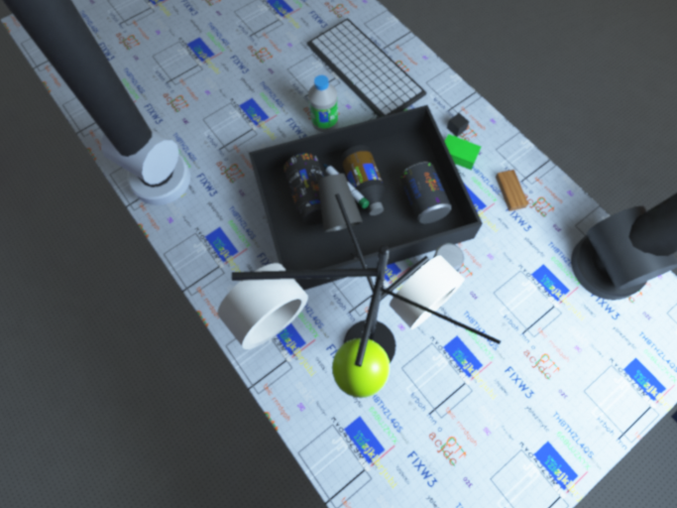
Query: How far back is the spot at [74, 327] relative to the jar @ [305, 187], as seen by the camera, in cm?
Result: roughly 83.0 centimeters
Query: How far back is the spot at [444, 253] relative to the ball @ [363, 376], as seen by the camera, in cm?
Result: roughly 33.7 centimeters
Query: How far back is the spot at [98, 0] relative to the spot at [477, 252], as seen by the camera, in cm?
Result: roughly 28.7 centimeters
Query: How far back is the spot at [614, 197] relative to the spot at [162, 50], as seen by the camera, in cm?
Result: roughly 71.6 centimeters
